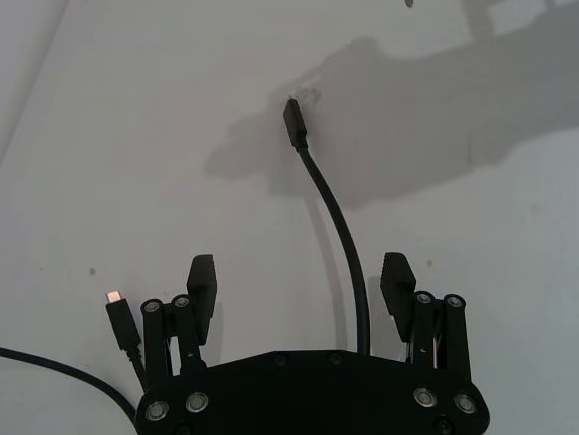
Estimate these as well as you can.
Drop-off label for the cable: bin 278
In the actual world, the point at column 88, row 161 is how far from the white table at pixel column 116, row 129? (Unit: centimetres) A rough figure will do. Tell me briefly.
Answer:
About 4 cm.
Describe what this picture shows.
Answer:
A black two-jaw gripper is over a pale surface with black cable and two cable connectors in view, and a shadow falls across the upper part.
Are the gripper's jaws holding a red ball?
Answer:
No, they aren't.
The point at column 239, row 12 vs the point at column 306, row 290: is the first one nearer the camera?
Answer:
No
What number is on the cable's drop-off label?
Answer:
The label says bin 278.
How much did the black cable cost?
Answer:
Can't tell from the photo.
